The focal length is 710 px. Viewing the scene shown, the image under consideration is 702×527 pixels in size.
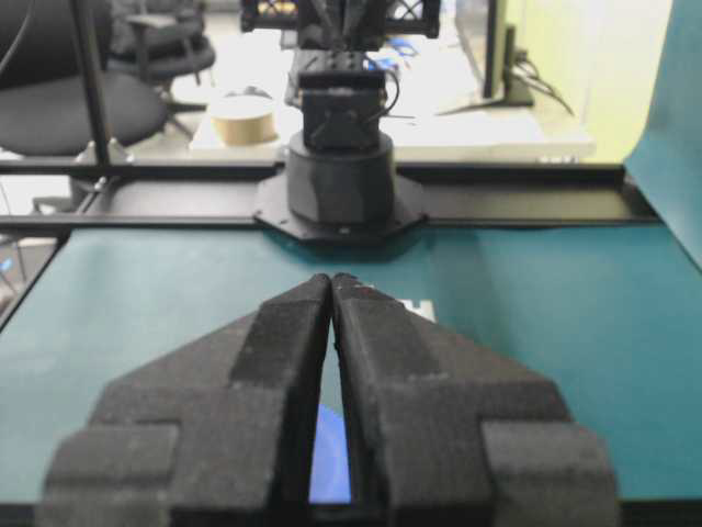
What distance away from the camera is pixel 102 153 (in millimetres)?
728

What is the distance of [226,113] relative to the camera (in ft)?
3.09

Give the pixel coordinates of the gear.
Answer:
[425,311]

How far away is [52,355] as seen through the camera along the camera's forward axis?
0.49 m

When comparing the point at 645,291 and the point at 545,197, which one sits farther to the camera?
the point at 545,197

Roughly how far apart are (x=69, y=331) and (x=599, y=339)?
1.244 ft

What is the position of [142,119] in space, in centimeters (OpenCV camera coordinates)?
(-52.2, -39.5, 182.0)

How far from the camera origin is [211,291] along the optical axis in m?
0.56

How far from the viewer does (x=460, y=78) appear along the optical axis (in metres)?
1.21

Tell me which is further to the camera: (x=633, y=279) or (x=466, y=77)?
(x=466, y=77)

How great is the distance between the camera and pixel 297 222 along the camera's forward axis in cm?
60.2

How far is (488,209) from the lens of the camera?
67.5 cm

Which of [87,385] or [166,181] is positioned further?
[166,181]

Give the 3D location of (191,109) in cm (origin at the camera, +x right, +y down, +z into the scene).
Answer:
(-62.0, -65.9, 285.1)

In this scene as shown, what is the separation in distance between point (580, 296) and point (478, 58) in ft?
2.35

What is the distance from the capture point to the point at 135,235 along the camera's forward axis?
2.077 feet

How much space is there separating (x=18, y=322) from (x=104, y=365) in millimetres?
93

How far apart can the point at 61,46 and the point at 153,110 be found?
1.007 ft
